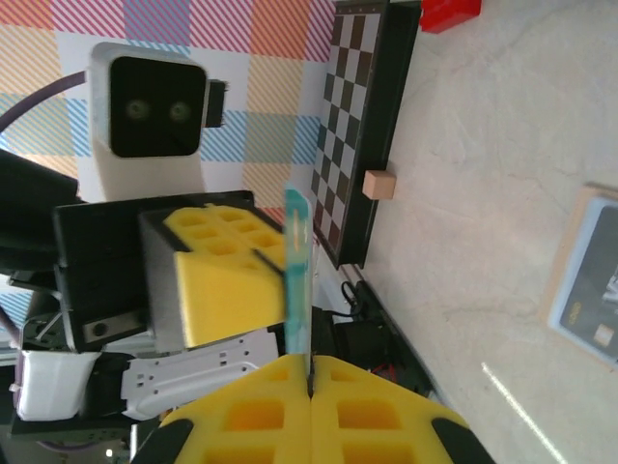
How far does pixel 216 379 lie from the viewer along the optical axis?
1.372ft

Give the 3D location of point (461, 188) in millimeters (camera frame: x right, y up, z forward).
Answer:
(151, 44, 364)

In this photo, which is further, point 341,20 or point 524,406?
point 341,20

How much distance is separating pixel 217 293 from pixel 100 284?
0.071 metres

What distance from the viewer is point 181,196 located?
0.178 meters

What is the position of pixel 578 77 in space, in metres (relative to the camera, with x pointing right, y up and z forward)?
(0.183, 0.104, 0.251)

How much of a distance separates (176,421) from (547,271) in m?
0.293

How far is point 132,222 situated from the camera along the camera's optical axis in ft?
0.543

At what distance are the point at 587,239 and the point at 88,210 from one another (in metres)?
0.280

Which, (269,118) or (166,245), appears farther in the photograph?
(269,118)

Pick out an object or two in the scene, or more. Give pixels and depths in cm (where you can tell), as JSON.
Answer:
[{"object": "card", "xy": [296, 280]}, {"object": "checkered board", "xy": [362, 127], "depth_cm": 47.9}, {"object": "small wooden block", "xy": [379, 185], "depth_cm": 47.8}]

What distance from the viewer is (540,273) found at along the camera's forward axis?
282mm

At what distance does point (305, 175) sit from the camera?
70.6cm

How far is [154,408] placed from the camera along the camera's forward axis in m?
0.407

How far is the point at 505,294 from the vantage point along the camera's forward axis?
0.314 metres

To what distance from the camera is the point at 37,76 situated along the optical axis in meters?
0.521

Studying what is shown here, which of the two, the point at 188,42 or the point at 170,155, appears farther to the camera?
the point at 188,42

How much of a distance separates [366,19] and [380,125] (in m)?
0.128
